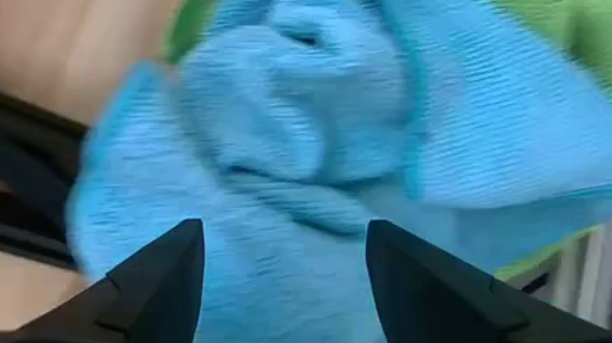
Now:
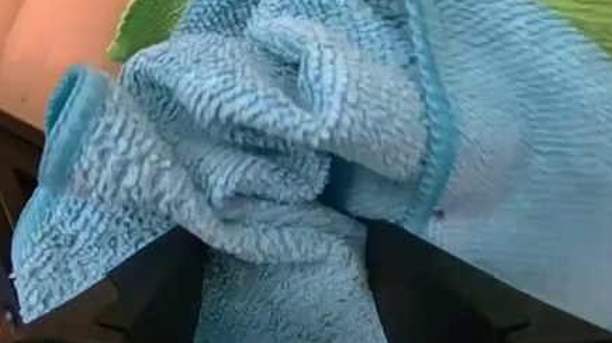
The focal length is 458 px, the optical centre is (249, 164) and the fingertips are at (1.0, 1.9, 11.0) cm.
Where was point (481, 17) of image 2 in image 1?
out of view
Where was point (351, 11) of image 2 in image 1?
[341, 0]
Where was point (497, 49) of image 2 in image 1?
[436, 15]
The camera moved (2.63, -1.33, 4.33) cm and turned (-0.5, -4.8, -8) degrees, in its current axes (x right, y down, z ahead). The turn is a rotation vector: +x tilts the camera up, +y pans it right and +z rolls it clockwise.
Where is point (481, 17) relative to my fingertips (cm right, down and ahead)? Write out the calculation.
Match in image 1: out of view, so can't triangulate
Depth by eye ~ 9.6 cm
Right of the camera = (x - centre x) * depth / focal length = (481 - 249) * 9.6 / 458 = 4.9 cm
Down from the camera = (y - centre y) * depth / focal length = (17 - 164) * 9.6 / 458 = -3.1 cm
Offset = (right, down, depth) - fingertips = (4.9, -3.1, 9.6) - (1.0, 1.9, 11.0) = (3.9, -5.0, -1.4) cm
Would the fingertips close on that exact spot? no
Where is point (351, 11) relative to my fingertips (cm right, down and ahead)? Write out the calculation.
Match in image 1: (341, 0)
Lens distortion: small
With the camera's turn undone = (341, 0) rotated by (0.5, 4.8, 8) degrees = (405, 9)
Disparity in x = 405 - 351 = 54 px
Pixels from centre = 405 - 249 = 156 px
Depth = (focal length * move right - pixels from centre * move ahead) / disparity = (458 * 2.63 - 156 * 4.33) / 54 = (1204.54 - 675.48) / 54 = 529.06 / 54 = 9.8 cm
Right of the camera = (x - centre x) * depth / focal length = (351 - 249) * 9.8 / 458 = 2.2 cm
Down from the camera = (y - centre y) * depth / focal length = (11 - 164) * 9.8 / 458 = -3.3 cm
Offset = (right, down, depth) - fingertips = (2.2, -3.3, 9.8) - (1.0, 1.9, 11.0) = (1.2, -5.2, -1.2) cm
Would the fingertips close on that exact spot? no
